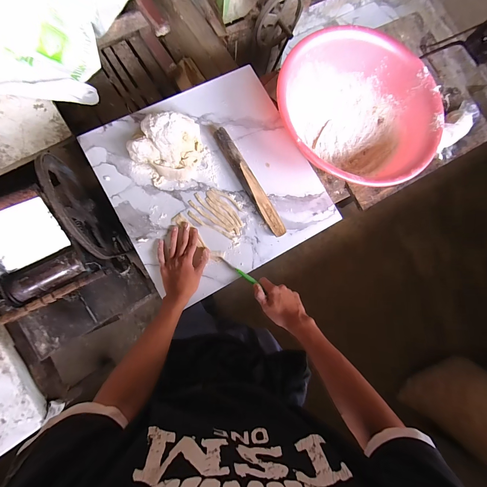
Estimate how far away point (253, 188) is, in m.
0.624
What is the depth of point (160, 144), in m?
0.583
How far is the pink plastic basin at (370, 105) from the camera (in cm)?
66.8
